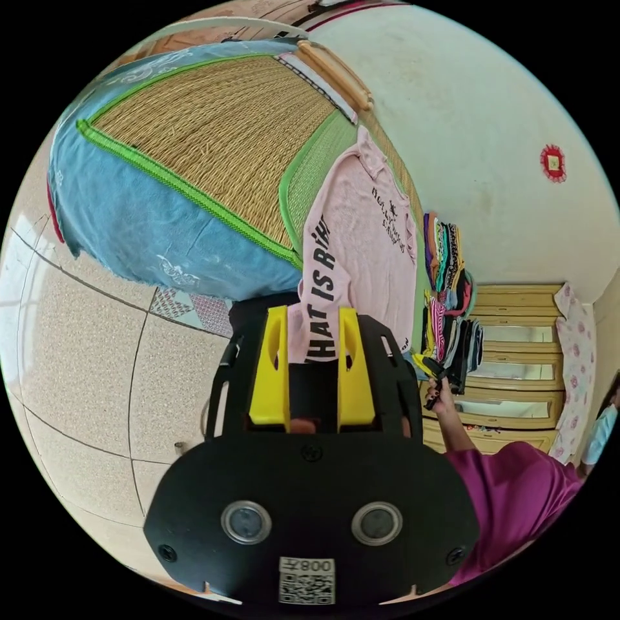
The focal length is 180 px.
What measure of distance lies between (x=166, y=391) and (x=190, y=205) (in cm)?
86.8

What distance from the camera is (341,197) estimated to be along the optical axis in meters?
0.393

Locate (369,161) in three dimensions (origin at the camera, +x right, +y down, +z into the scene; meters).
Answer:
(0.226, -0.598, 0.537)

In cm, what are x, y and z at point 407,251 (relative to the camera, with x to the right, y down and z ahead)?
(48.6, -31.8, 81.1)

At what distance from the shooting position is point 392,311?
24.10 inches

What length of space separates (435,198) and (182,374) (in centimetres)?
213.5

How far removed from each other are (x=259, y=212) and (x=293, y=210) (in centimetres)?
6.8

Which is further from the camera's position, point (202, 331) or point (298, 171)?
point (202, 331)

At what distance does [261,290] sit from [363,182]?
0.495 m

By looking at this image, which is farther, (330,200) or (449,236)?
(449,236)

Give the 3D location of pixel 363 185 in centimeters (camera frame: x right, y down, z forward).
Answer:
(17.1, -42.7, 49.4)

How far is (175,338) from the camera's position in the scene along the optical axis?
69.3 cm

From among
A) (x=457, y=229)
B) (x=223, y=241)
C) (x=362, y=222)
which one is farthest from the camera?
(x=457, y=229)

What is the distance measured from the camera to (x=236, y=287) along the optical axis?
34.6 centimetres

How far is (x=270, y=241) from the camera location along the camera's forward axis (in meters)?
0.253

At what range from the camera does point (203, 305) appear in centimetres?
78.7

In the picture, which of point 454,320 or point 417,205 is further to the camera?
point 454,320

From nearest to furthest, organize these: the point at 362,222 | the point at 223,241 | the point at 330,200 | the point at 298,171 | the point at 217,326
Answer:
the point at 223,241, the point at 298,171, the point at 330,200, the point at 362,222, the point at 217,326

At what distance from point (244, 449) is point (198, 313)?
89.9 cm

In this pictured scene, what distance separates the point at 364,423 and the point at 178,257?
328 mm

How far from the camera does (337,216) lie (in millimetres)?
378

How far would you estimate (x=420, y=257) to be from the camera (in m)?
1.084

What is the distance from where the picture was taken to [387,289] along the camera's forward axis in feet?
1.910
